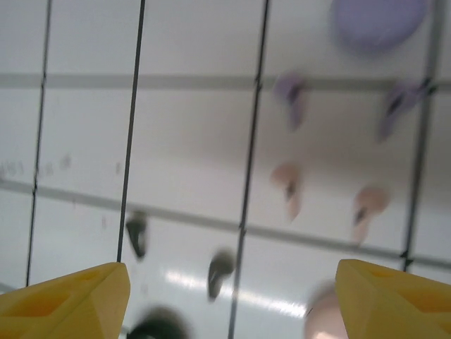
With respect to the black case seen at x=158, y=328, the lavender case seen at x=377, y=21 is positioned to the right in the frame.
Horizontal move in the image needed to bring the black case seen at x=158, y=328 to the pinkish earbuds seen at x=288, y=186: right.
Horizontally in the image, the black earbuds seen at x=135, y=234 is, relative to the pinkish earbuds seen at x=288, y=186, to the left.
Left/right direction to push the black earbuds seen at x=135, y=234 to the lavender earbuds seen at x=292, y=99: right.
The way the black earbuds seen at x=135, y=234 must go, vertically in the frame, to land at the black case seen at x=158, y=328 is down.
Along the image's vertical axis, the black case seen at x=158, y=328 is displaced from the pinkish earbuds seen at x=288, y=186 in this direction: down.
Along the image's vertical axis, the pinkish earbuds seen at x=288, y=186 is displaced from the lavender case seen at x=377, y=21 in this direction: down.
